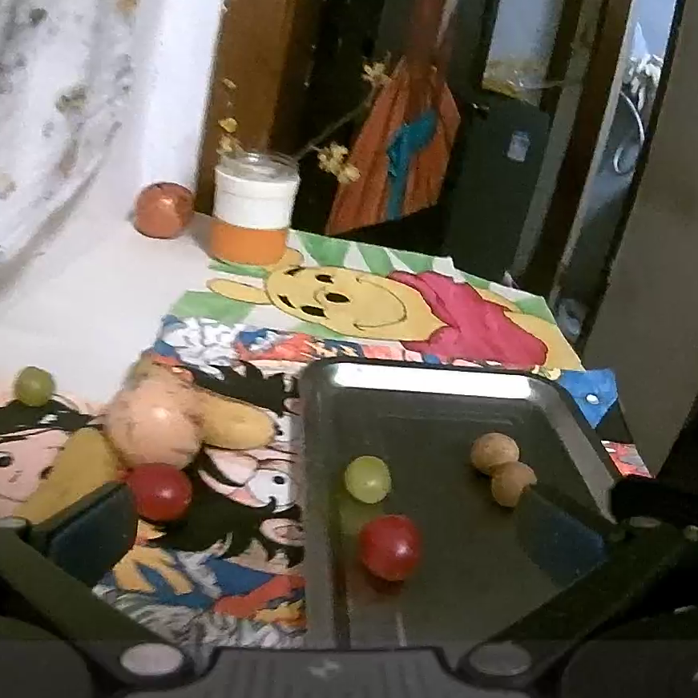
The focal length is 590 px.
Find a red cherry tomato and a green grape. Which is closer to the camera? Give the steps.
Red cherry tomato: pixel (389, 545), depth ≈ 26.6 cm
Green grape: pixel (367, 476), depth ≈ 31.6 cm
Depths: 26.6 < 31.6
Closer: red cherry tomato
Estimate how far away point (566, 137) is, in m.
2.30
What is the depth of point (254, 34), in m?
0.59
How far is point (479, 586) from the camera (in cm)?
27.7
